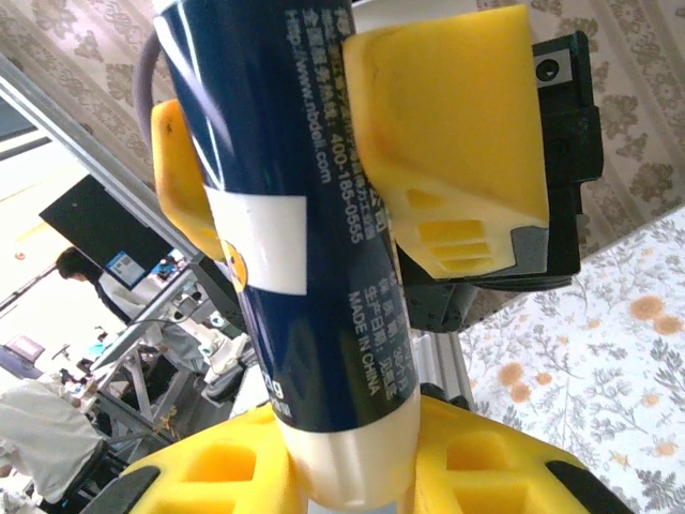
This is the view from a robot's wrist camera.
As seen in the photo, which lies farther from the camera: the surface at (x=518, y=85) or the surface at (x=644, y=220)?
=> The surface at (x=644, y=220)
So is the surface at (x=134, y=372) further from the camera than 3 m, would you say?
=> Yes
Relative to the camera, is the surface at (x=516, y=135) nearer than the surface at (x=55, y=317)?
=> Yes
